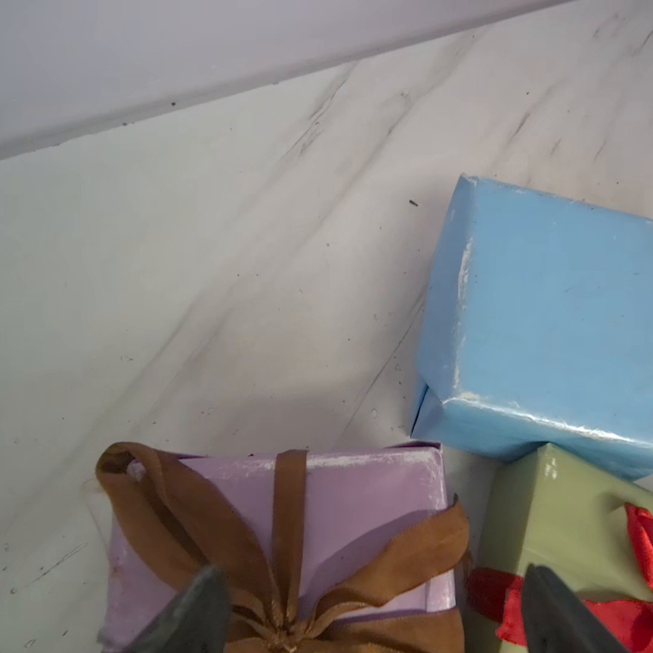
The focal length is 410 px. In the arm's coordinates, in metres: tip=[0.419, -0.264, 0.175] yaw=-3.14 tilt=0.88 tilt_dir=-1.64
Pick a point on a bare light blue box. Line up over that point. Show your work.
Bare light blue box: at (555, 334)
Where the gripper would land: (366, 572)
Gap right in the picture ≈ 0.094 m
Gap up in the picture ≈ 0.101 m
Picture right, in the arm's axes = (cos(yaw), sin(yaw)) = (cos(-3.14), sin(-3.14)) = (-1.000, -0.002)
Picture up, in the arm's axes = (-sin(yaw), cos(yaw)) = (0.002, -1.000)
Move = gap right × picture right + gap up × picture up = 0.094 × (-1.000, -0.002) + 0.101 × (0.002, -1.000) = (-0.094, -0.101) m
New position = tip + move = (0.419, -0.264) + (-0.094, -0.101) = (0.325, -0.365) m
Distance to move = √((-0.094)² + (-0.101)²) = 0.138 m
Lined up to begin with (within 0.02 m)? 0.138 ≥ 0.02, so no
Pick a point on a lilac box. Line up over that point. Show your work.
Lilac box: at (377, 490)
Where the gripper would land: (366, 572)
Gap right in the picture ≈ 0.004 m
Gap up in the picture ≈ 0.029 m
Picture right, in the arm's axes = (cos(yaw), sin(yaw)) = (cos(-3.14), sin(-3.14)) = (-1.000, -0.002)
Picture up, in the arm's axes = (-sin(yaw), cos(yaw)) = (0.002, -1.000)
Move = gap right × picture right + gap up × picture up = 0.004 × (-1.000, -0.002) + 0.029 × (0.002, -1.000) = (-0.004, -0.029) m
New position = tip + move = (0.419, -0.264) + (-0.004, -0.029) = (0.415, -0.293) m
Distance to move = √((-0.004)² + (-0.029)²) = 0.029 m
Lined up to begin with (within 0.02 m)? 0.029 ≥ 0.02, so no
